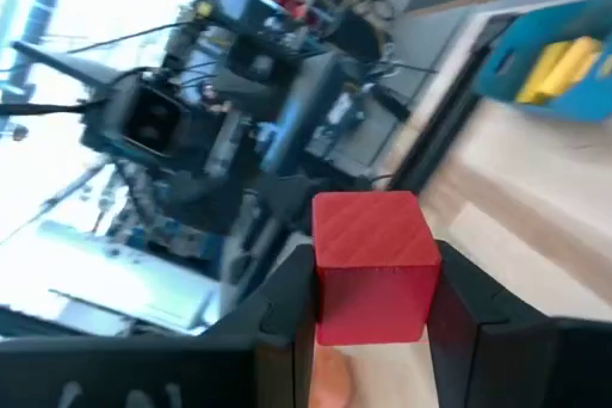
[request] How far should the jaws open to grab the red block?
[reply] about 2.7 cm
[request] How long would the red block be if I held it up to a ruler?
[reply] about 4.0 cm
